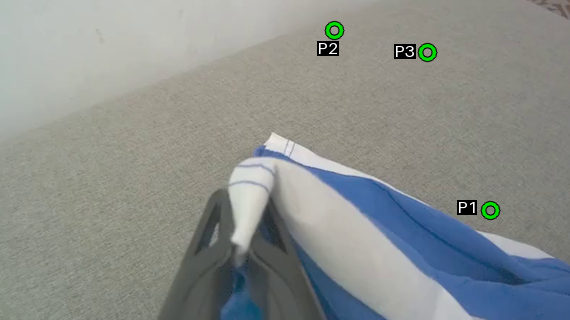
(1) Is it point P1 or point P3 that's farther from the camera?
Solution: point P3
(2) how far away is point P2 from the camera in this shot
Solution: 17 inches
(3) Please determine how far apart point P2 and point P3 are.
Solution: 4 inches
